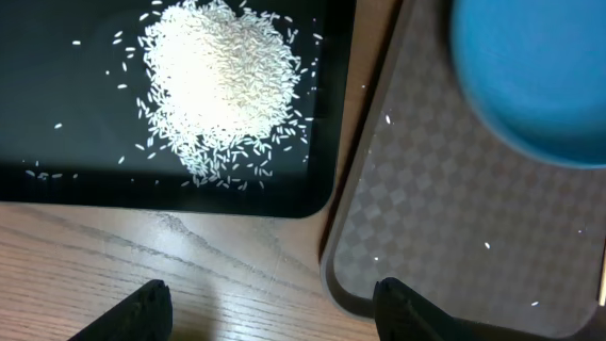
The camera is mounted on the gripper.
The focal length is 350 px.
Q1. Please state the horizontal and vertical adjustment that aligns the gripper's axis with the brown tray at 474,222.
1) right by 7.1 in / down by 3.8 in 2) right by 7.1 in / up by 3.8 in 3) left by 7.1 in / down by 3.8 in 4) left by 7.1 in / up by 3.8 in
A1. 1

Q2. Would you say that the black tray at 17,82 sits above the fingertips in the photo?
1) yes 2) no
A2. 1

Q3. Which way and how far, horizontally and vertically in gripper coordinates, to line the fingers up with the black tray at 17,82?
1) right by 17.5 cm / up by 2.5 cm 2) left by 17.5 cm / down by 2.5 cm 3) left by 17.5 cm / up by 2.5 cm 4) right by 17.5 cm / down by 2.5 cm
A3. 3

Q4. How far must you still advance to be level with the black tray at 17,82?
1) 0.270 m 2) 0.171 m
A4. 2

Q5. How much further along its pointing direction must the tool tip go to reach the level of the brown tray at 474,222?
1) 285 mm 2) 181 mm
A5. 2

